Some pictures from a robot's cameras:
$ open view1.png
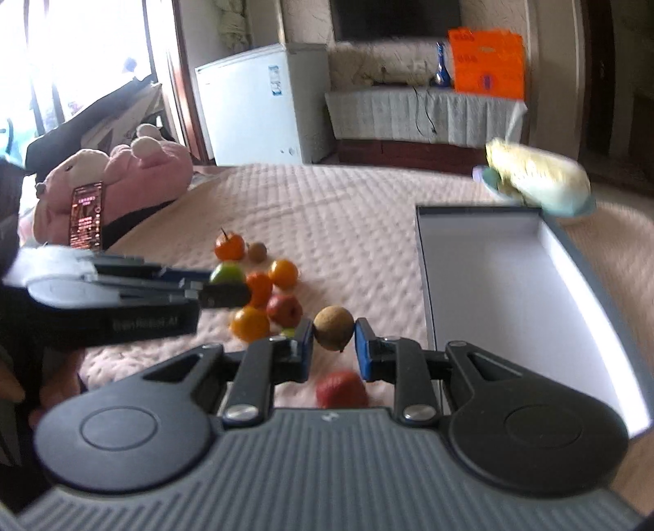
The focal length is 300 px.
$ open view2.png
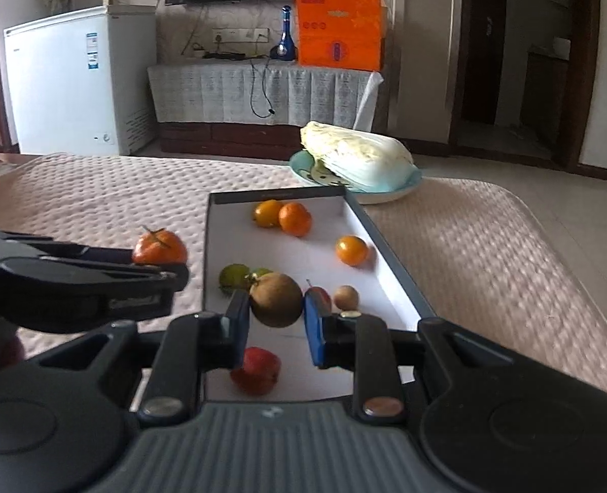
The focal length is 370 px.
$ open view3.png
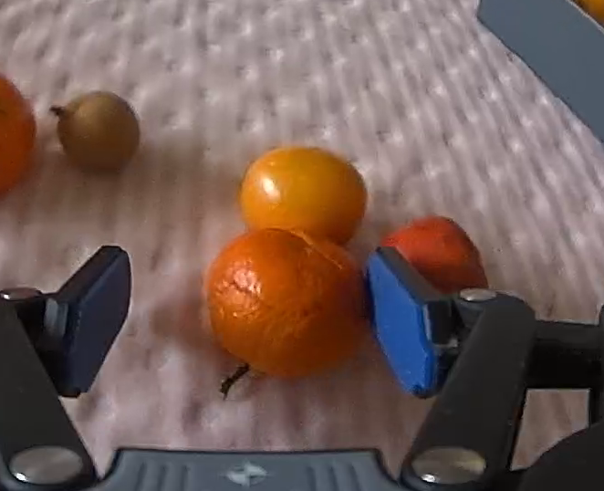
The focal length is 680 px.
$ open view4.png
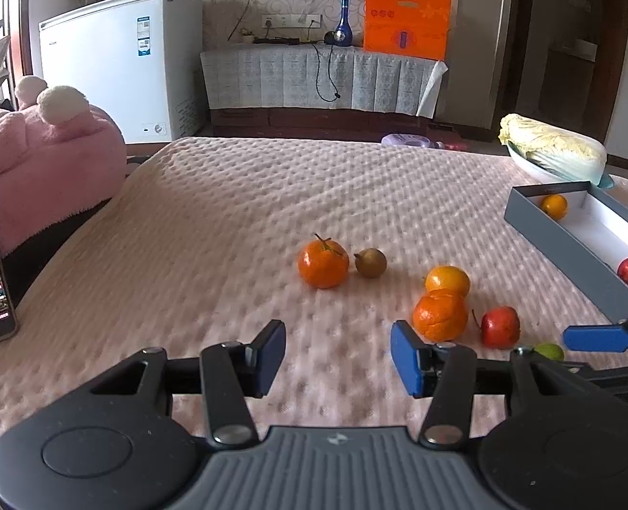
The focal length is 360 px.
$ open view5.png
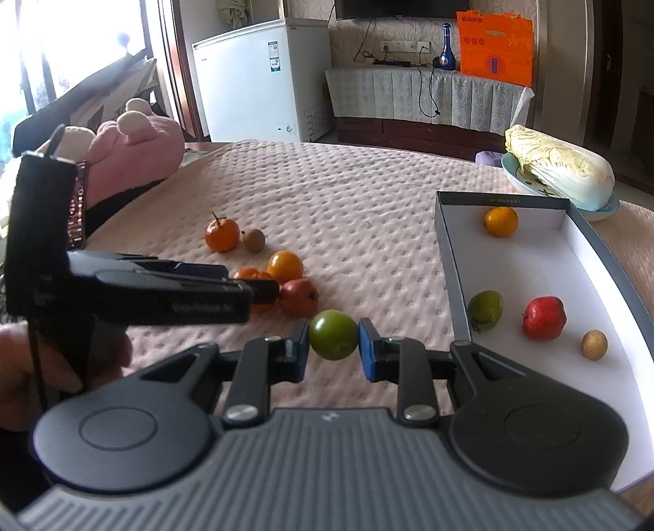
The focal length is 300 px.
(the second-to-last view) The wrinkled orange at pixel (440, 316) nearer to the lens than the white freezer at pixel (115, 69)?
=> yes
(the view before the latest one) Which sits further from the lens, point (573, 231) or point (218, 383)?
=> point (573, 231)
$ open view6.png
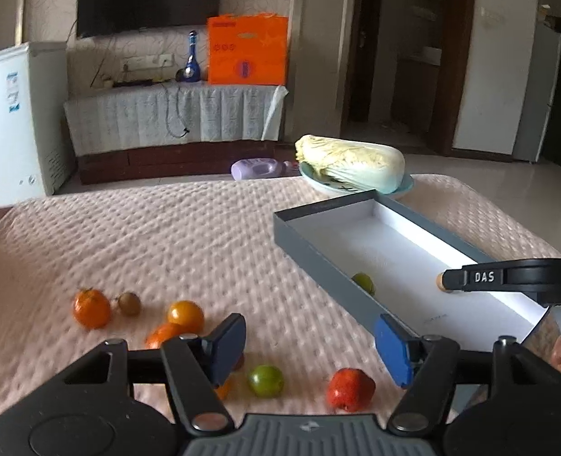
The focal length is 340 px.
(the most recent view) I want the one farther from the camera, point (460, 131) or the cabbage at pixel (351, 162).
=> point (460, 131)
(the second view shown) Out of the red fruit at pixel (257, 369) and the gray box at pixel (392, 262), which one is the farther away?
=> the gray box
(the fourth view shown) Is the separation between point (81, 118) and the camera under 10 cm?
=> no
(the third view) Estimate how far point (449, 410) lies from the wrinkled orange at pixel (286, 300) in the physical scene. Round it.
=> 8 cm
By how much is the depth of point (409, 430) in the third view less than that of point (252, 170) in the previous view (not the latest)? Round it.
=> 33 cm
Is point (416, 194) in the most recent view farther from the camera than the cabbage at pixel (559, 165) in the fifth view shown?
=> yes
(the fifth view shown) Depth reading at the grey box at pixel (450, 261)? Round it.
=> 23 cm
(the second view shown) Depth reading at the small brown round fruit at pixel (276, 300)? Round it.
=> 13 cm
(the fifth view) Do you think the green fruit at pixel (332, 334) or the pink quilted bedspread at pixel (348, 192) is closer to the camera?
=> the green fruit
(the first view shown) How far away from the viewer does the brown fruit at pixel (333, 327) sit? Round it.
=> 13 cm
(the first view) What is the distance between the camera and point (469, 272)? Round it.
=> 30 cm
